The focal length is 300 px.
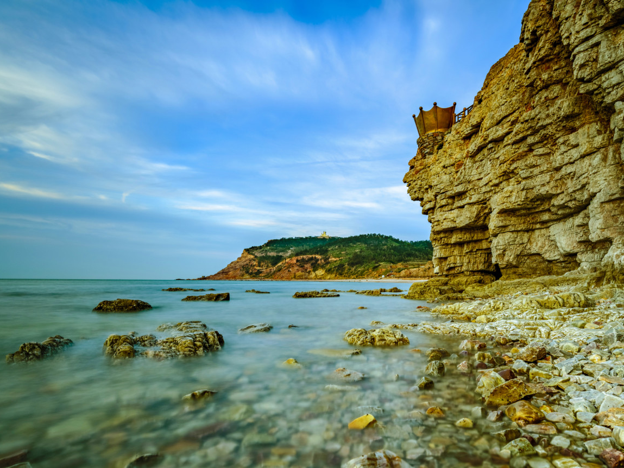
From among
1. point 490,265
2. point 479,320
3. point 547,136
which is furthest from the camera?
point 490,265

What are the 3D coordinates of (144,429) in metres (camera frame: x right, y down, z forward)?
(-1.81, 2.12, 3.41)

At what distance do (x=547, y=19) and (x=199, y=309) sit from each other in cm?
2153

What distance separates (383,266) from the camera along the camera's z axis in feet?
258

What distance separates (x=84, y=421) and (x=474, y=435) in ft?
14.1

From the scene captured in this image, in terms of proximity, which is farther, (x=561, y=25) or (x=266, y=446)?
(x=561, y=25)

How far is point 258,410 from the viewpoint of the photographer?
12.4 ft

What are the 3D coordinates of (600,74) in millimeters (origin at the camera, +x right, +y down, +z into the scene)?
(9261, -5106, 9204)

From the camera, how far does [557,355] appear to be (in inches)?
187

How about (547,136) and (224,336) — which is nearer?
(224,336)

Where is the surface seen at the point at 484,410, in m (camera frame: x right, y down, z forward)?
(1.97, 2.00, 3.33)

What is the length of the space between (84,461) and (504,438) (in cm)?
385

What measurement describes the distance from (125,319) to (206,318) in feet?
10.0

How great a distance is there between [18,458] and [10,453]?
227mm

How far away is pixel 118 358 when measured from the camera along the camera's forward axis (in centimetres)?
630

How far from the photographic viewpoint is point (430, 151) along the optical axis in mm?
22235

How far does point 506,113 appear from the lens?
1466 centimetres

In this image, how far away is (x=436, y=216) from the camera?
2024 centimetres

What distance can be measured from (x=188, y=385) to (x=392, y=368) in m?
3.30

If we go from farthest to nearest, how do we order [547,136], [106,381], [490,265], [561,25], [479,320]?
[490,265] > [547,136] > [561,25] > [479,320] > [106,381]

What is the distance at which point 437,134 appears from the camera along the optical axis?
22.0m

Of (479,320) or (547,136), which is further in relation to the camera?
(547,136)

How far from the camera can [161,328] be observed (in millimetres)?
9821
